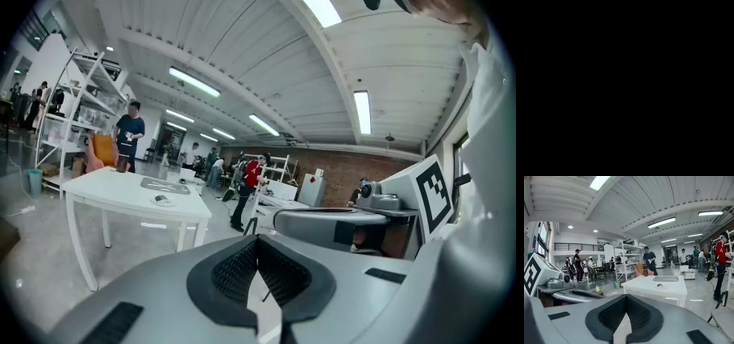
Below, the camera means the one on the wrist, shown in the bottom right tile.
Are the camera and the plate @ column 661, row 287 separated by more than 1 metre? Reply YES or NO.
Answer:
NO
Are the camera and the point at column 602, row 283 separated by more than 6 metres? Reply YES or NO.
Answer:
NO
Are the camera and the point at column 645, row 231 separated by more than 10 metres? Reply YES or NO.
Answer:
NO
